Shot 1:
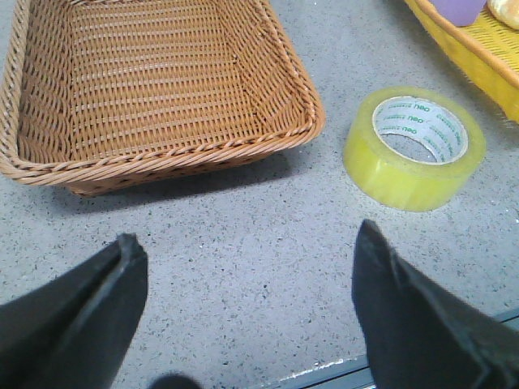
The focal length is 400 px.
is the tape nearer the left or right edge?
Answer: right
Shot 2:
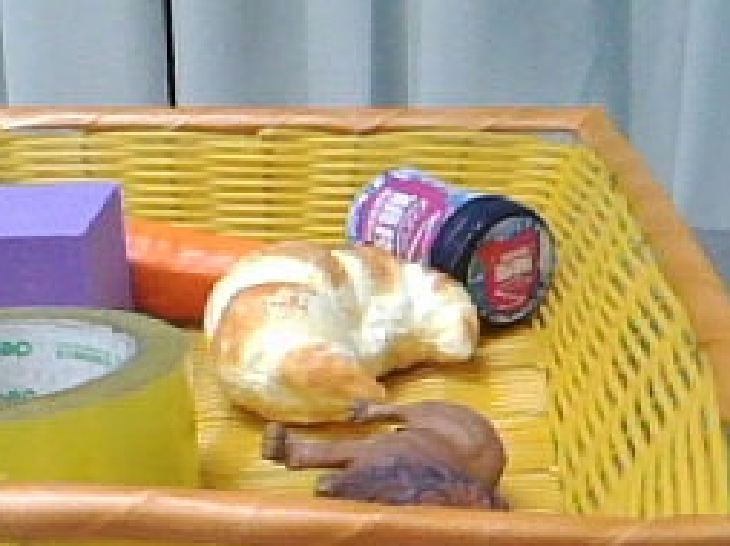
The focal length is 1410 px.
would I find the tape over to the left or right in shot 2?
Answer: left
